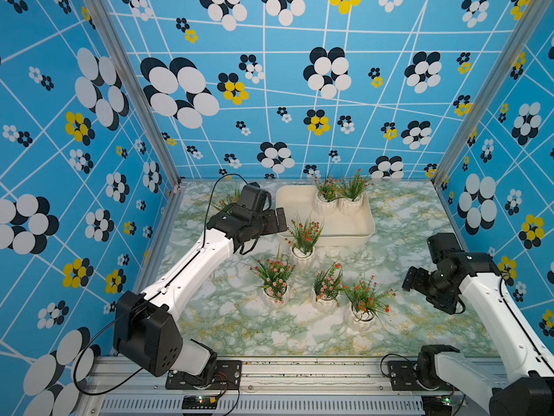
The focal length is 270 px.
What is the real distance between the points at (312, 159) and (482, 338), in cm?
85.3
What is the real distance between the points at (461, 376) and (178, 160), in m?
1.176
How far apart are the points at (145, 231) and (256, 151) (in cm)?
53.8
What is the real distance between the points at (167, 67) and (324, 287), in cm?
84.9
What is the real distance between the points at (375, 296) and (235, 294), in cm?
44.5
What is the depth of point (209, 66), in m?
0.889
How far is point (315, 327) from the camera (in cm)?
83.8
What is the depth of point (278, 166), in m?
1.213
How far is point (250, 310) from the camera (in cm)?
87.4
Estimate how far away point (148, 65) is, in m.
0.882
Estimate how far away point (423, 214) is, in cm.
110.6
